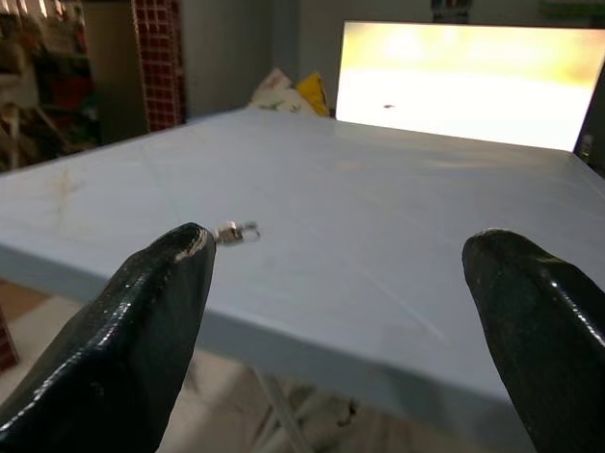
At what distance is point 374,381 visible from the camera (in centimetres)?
24.8

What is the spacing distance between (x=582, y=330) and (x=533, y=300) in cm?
1.1

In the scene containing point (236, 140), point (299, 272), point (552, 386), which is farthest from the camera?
point (236, 140)

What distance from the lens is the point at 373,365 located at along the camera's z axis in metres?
0.245

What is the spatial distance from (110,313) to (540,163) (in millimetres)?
961

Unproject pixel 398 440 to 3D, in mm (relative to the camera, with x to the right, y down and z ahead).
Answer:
(233, 520, 952)

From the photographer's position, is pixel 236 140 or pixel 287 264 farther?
pixel 236 140

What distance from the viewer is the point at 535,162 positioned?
841mm

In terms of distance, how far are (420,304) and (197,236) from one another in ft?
0.783

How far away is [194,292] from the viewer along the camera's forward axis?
0.086m

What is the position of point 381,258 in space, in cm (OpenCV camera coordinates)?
(7.2, 2.9, 35.9)

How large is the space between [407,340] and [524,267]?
0.638 ft

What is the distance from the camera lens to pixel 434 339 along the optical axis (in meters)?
0.260

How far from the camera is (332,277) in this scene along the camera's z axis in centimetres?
32.6

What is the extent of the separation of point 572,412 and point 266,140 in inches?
32.62

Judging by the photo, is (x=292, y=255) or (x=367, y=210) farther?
(x=367, y=210)

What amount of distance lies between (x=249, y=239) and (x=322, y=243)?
0.071 meters

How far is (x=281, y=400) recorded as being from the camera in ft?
1.975

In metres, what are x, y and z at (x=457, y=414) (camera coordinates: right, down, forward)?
(0.091, 0.111, 0.230)

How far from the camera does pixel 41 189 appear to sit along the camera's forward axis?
49.3cm

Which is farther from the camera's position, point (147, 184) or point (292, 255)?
point (147, 184)

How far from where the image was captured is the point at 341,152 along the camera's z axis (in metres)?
0.812

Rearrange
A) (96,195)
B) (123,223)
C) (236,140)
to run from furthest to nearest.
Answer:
(236,140) > (96,195) > (123,223)
